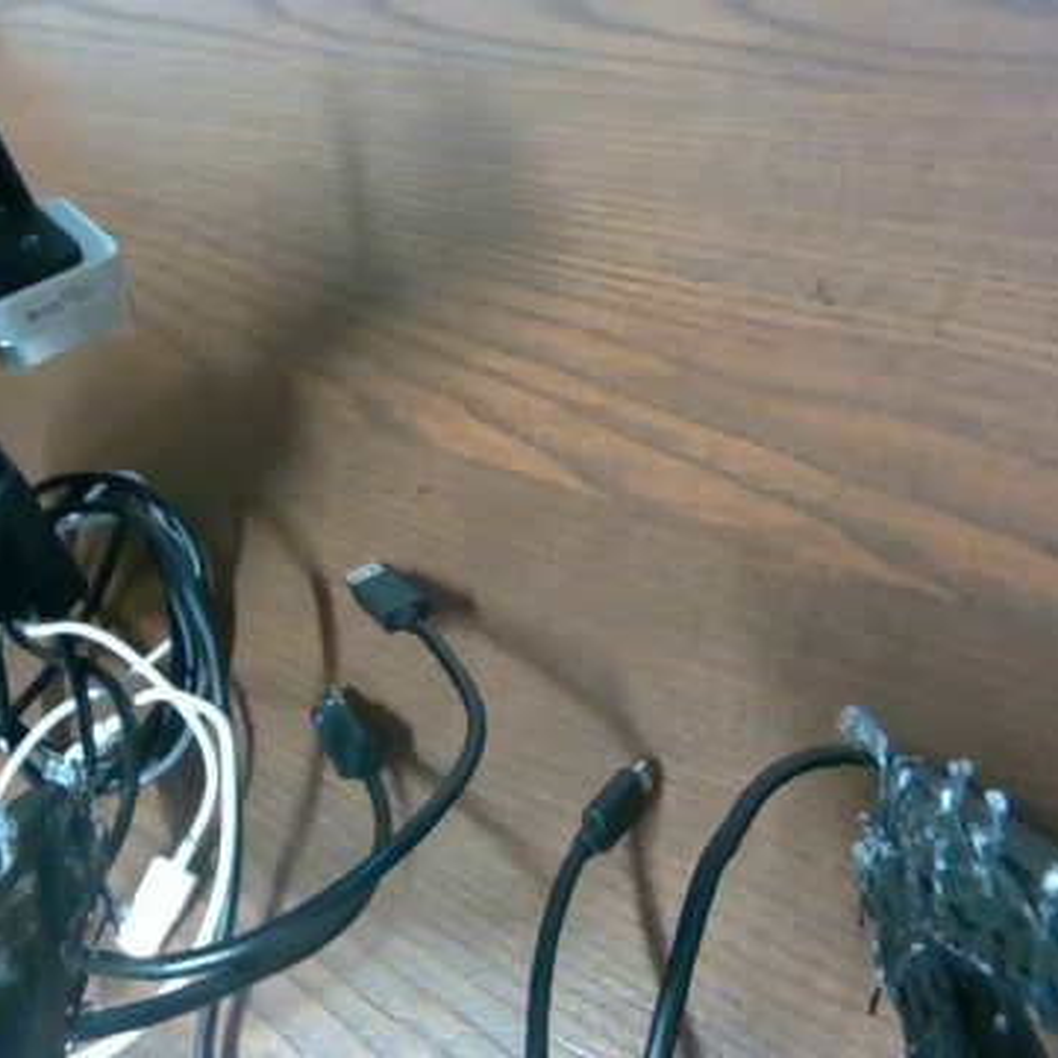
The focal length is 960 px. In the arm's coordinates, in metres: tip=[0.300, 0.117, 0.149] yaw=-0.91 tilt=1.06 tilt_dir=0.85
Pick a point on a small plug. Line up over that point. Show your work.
Small plug: pixel (624, 797)
Going straight down, the gripper lands at: (675, 1041)
Error right in the picture ~ -0.006 m
Error up in the picture ~ 0.056 m
Picture right, in the arm's axes = (cos(yaw), sin(yaw)) = (cos(-0.91), sin(-0.91)) = (0.614, -0.790)
Picture up, in the arm's axes = (-sin(yaw), cos(yaw)) = (0.790, 0.614)
Move = error right * picture right + error up * picture up = -0.006 * (0.614, -0.790) + 0.056 * (0.790, 0.614) = (0.041, 0.039) m
Goal = tip + move = (0.300, 0.117) + (0.041, 0.039) = (0.341, 0.156) m
Length of the move = sqrt(0.041**2 + 0.039**2) = 0.057 m
Already lined up (within 0.02 m)? 0.057 >= 0.02, so no
